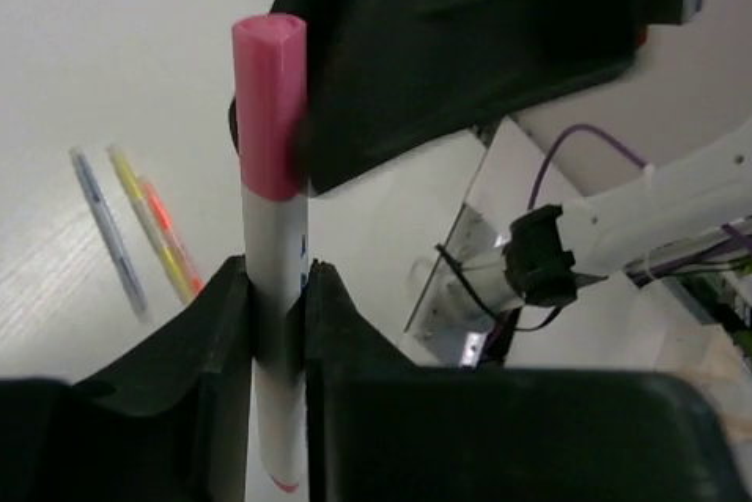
| the pink cap located at x=269, y=43 distance from fingertips | 7.0 cm |
| fingertip-to-yellow pen located at x=118, y=161 lateral offset | 14.8 cm left |
| camera-to-yellow pen located at x=118, y=161 distance | 52.1 cm |
